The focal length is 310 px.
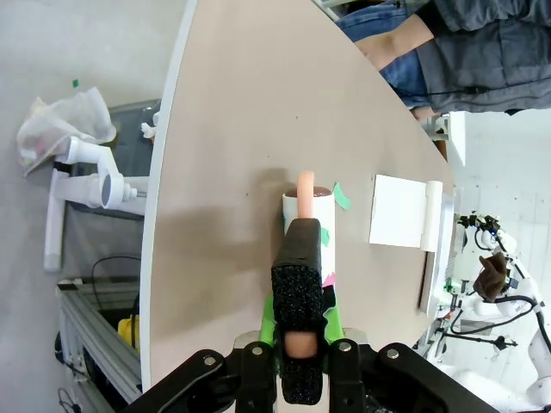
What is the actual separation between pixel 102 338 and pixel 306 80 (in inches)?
24.20

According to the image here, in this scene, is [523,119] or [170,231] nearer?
[170,231]

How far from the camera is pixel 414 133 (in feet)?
2.02

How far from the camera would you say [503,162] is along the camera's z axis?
10.288 feet

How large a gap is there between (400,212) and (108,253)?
0.93m

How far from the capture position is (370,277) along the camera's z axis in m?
0.47

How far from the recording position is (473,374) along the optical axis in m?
0.83

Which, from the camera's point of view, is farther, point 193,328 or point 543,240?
point 543,240

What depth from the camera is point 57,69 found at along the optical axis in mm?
758

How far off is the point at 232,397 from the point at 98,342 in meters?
0.60

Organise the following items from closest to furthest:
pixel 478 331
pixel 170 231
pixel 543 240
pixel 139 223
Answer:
pixel 170 231 → pixel 139 223 → pixel 478 331 → pixel 543 240

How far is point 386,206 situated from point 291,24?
0.29m

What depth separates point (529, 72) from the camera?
0.45 meters

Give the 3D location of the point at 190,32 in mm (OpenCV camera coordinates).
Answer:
(-60, -126, 191)

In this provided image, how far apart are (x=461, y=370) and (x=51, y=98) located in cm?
168.7

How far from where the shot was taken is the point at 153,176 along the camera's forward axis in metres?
0.19

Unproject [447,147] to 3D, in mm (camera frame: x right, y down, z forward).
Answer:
(1942, -721, 3127)

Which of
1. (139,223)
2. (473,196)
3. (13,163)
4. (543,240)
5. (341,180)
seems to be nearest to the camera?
(341,180)

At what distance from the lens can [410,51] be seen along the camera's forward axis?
55.7 cm

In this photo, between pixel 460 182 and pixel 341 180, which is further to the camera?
pixel 460 182

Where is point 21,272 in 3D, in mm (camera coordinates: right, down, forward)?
(-782, 188, 724)

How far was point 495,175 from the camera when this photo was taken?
3218 mm

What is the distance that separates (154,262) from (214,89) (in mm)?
128
